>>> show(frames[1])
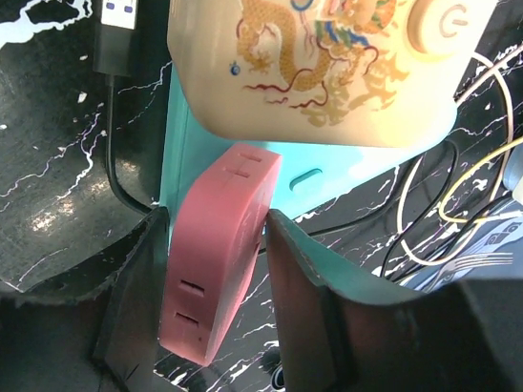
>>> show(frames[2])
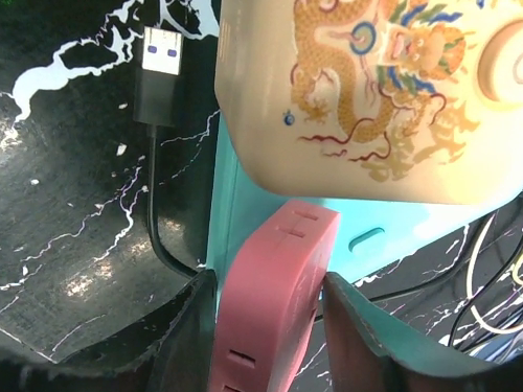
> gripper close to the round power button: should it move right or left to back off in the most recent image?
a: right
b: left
b
